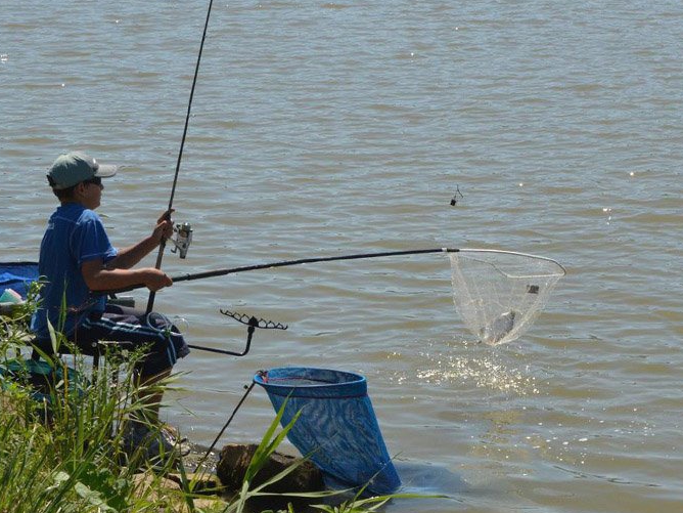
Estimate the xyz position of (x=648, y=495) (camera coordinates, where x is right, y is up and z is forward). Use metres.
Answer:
(1.19, -0.92, 11.56)

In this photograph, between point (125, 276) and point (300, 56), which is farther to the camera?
point (300, 56)

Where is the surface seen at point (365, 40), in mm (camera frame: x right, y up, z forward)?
(224, 2013, 27780)

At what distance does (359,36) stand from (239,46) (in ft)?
4.05

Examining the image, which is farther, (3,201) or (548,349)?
(3,201)

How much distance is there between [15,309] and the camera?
367 inches

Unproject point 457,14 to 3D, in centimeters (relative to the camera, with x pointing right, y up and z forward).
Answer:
(117, 243, 3001)

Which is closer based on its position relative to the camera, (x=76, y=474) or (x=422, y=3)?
(x=76, y=474)

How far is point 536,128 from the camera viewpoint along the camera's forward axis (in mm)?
21801

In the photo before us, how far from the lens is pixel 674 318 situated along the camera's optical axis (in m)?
15.0

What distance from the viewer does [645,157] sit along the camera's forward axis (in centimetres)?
2017

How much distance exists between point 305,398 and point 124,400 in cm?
160

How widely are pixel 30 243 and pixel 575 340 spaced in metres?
3.79

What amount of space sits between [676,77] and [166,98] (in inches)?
167

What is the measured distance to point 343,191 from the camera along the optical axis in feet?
62.3

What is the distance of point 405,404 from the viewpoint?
1322cm

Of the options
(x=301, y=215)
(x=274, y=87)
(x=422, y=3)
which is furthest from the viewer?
(x=422, y=3)

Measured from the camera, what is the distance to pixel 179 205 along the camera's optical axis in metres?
18.6

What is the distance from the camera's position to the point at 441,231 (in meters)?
17.5

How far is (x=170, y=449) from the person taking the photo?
10795mm

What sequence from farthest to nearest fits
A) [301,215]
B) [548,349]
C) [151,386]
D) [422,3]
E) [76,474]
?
[422,3] > [301,215] > [548,349] > [151,386] > [76,474]

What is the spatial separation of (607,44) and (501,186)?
806 cm

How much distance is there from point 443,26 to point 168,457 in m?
19.4
